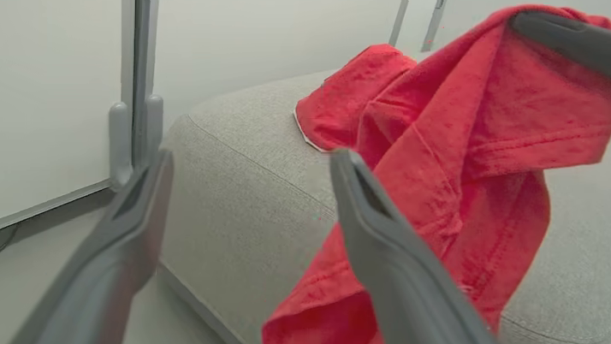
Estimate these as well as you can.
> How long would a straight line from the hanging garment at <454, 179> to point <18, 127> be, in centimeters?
Roughly 66.2cm
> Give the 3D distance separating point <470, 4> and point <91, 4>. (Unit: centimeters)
Roughly 115.1cm
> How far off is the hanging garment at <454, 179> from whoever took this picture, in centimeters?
Roughly 17.9cm
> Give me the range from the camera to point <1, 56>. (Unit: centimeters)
Roughly 53.3cm
